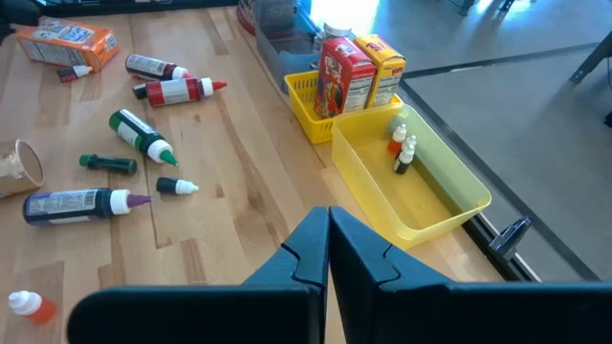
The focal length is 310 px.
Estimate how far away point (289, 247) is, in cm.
7.4
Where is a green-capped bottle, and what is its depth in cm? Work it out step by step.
Location: (128, 125)
Opposite edges: (137, 148), (152, 129)
Apparent size = √((152 − 137)² + (148 − 129)²) = 24 px
True size ≈ 3.1 cm
Depth = focal length × true size / apparent size = 310 × 3.1 / 24 = 40.0 cm
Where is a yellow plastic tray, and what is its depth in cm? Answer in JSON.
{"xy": [417, 204], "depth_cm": 41.2}
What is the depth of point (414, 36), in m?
2.540
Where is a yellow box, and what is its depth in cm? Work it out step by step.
Location: (389, 61)
Opposite edges: (377, 35), (388, 102)
Apparent size = √((388 − 377)² + (102 − 35)²) = 68 px
True size ≈ 9.3 cm
Depth = focal length × true size / apparent size = 310 × 9.3 / 68 = 42.4 cm
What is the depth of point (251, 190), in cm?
39.9
